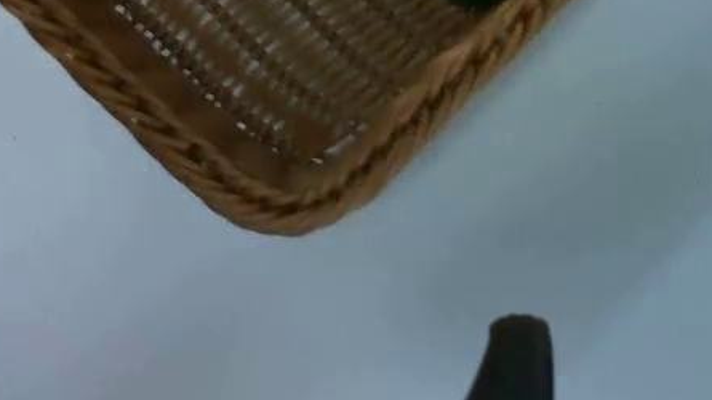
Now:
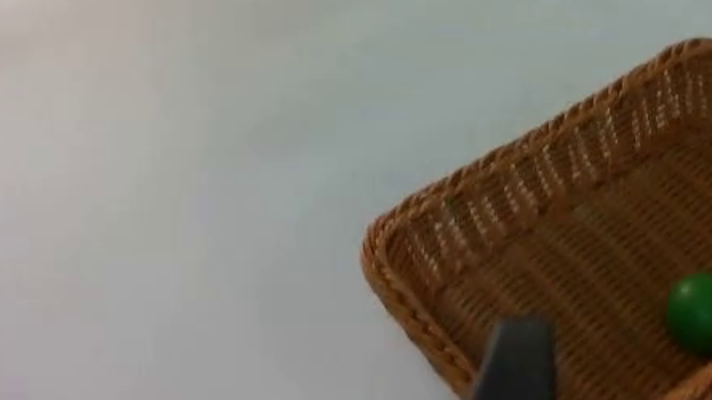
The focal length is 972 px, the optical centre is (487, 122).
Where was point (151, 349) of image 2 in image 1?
[78, 140]
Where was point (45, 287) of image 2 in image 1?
out of view
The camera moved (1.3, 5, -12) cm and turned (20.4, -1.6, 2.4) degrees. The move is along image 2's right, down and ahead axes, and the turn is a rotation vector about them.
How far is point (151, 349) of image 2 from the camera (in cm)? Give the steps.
In image 1: (78, 140)
Lens distortion: small
Corrected for the turn = (78, 140) rotated by (-20.4, 1.6, -2.4) degrees = (89, 520)
Parallax in y = 520 - 349 = 171 px
Pixels from centre = 520 - 122 = 398 px
Depth = (focal length * move down - pixels from centre * move ahead) / parallax = (972 * 5 - 398 * (-12)) / 171 = (4860 - (-4776)) / 171 = 9636 / 171 = 56.4 cm
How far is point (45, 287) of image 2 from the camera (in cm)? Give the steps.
In image 1: out of view, so can't triangulate
Depth: about 58.3 cm
